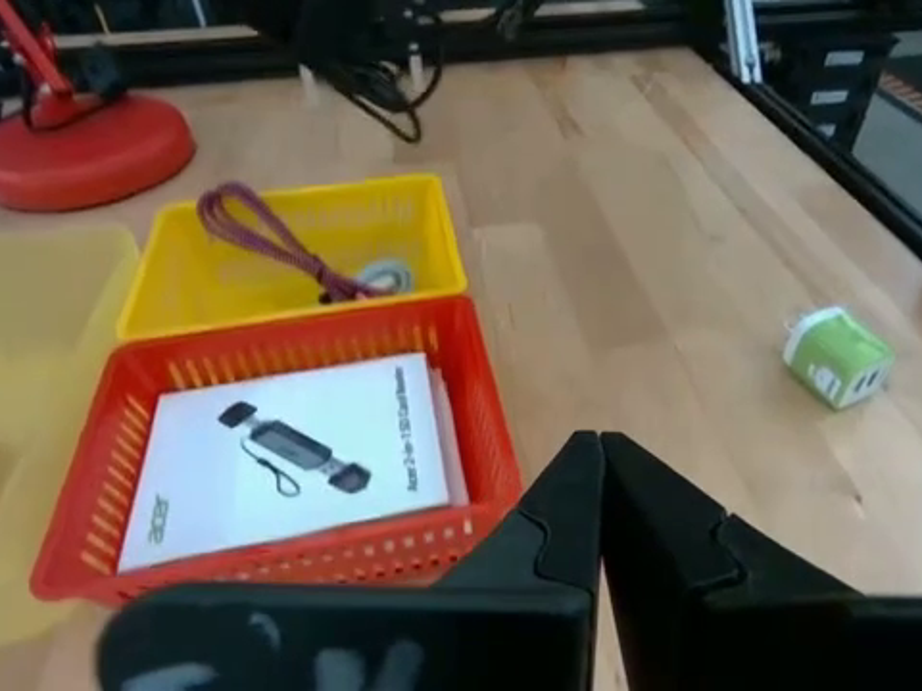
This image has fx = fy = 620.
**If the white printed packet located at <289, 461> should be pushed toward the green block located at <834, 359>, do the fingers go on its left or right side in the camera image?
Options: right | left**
left

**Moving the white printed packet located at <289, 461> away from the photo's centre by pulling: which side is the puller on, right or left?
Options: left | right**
left

